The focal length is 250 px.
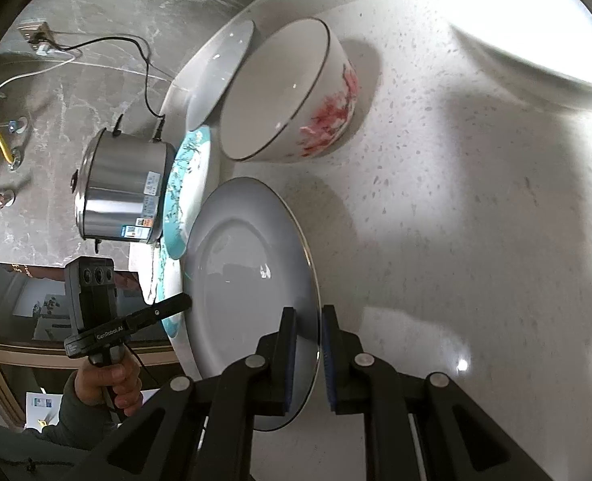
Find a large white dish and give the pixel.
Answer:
(537, 44)

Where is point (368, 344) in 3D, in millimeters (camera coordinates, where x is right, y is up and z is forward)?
(43, -62, 134)

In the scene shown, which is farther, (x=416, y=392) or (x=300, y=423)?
(x=300, y=423)

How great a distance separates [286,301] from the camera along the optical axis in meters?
0.135

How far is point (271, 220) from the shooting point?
0.147m

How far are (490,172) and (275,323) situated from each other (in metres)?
0.149

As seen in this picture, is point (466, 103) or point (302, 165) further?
point (302, 165)

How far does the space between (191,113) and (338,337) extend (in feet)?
1.044

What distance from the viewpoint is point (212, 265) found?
21.4cm

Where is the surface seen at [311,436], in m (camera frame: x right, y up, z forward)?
(0.011, -0.161, 0.156)

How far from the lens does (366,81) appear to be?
15.0 cm

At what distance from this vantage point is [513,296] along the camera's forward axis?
0.078 metres

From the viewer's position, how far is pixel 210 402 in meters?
0.060

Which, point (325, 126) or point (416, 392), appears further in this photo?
point (325, 126)

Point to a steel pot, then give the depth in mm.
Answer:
(123, 189), 372 mm

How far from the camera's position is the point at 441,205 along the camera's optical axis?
111 mm

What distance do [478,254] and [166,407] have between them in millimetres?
137

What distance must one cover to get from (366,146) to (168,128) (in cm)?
64.0

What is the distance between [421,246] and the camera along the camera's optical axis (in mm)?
118
